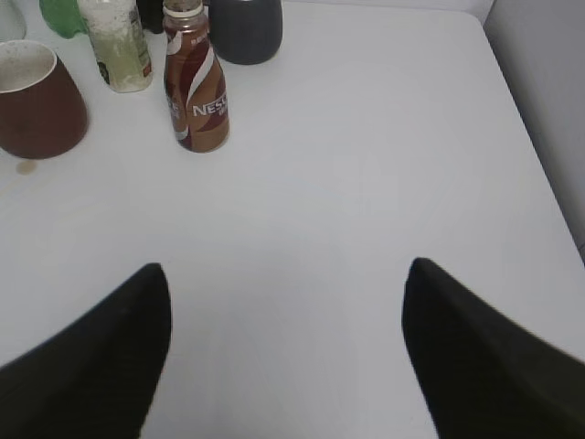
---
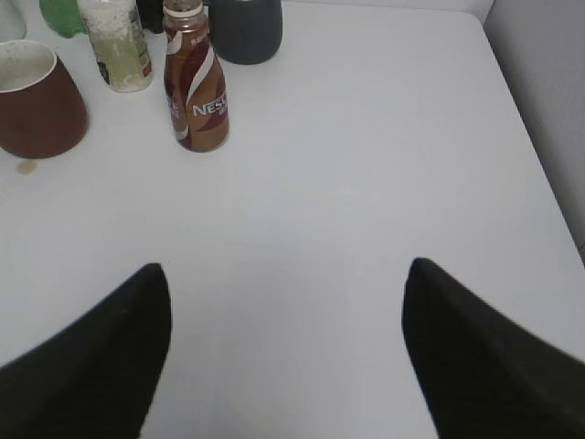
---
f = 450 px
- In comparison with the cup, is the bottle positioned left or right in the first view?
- Right
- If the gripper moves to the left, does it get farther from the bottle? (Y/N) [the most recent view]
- N
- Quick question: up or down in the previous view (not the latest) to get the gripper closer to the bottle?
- Up
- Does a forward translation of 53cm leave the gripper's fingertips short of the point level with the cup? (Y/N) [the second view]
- N
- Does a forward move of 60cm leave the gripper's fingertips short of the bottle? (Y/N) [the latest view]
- N
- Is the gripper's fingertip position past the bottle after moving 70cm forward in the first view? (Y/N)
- Y
